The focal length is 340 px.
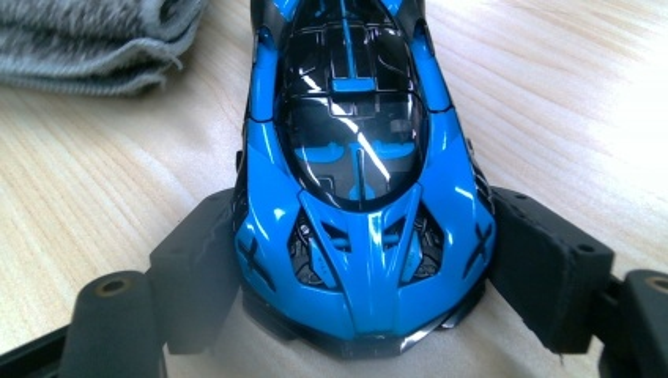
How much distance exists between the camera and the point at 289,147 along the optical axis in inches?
3.28

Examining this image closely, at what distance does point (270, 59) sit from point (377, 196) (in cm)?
5.0

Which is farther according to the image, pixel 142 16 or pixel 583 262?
pixel 142 16

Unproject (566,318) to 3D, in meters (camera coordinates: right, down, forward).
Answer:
(0.044, 0.024, 0.064)

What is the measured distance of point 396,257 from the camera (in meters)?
0.08

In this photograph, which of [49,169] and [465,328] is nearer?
[465,328]

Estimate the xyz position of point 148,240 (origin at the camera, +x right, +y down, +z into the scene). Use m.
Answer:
(-0.058, 0.016, 0.108)

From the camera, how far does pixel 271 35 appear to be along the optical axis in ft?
0.34

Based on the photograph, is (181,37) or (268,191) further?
(181,37)

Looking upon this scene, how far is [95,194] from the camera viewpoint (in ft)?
0.38

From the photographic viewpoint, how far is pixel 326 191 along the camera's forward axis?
0.08 meters

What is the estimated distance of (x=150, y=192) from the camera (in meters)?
0.12

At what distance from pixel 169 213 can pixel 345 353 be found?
2.96 inches

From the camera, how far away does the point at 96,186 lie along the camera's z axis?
0.387 feet

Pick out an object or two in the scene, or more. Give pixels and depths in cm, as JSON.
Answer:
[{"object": "blue toy car", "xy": [358, 189], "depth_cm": 8.3}]

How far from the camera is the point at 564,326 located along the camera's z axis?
0.06 m

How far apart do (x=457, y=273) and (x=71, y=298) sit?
0.11m

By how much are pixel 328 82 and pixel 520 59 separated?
0.358ft
